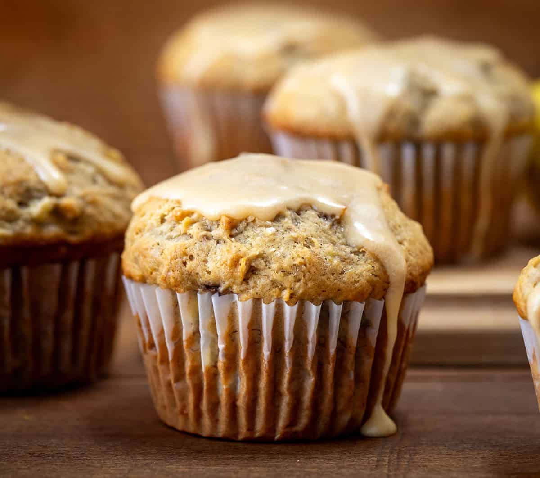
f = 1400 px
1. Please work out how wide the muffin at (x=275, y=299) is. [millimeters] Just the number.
71
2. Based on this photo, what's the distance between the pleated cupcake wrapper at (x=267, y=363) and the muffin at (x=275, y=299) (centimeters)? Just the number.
1.7
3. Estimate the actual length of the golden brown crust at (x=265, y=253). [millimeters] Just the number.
71
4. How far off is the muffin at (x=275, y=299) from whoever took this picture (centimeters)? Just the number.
32.2
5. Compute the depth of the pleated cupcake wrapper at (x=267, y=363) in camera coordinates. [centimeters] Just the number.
32.9
